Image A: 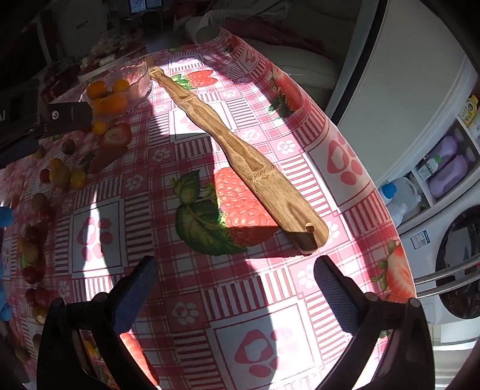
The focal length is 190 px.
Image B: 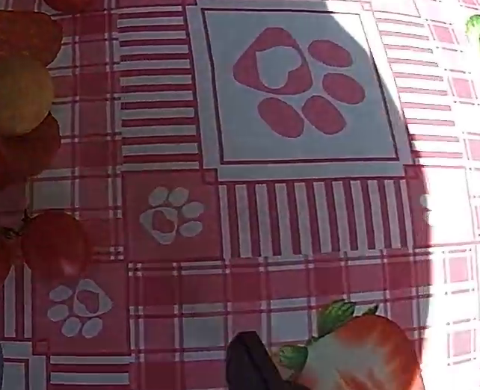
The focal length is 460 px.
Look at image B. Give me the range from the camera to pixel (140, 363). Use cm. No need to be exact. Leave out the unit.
13
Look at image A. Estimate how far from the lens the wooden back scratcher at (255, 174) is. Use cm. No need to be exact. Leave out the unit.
16
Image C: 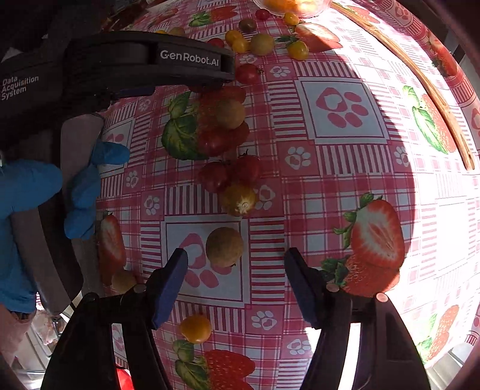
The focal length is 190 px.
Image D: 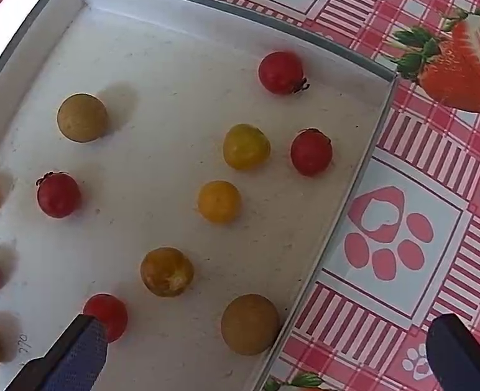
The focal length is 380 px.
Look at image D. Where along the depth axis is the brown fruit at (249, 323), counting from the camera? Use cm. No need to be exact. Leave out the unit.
15
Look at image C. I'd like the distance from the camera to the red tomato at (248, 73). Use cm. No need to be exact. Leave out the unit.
13
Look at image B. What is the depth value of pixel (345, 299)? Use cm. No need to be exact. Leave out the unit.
14
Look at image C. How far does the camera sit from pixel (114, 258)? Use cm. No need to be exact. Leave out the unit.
16
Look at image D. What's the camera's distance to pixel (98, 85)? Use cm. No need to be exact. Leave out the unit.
21
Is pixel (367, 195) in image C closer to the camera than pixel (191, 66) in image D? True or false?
true
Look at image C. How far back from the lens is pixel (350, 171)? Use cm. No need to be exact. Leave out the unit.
12
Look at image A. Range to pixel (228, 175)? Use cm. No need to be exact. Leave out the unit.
17
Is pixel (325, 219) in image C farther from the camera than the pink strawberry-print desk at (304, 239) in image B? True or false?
false
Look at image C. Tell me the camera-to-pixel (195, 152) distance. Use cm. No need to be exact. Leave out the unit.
15
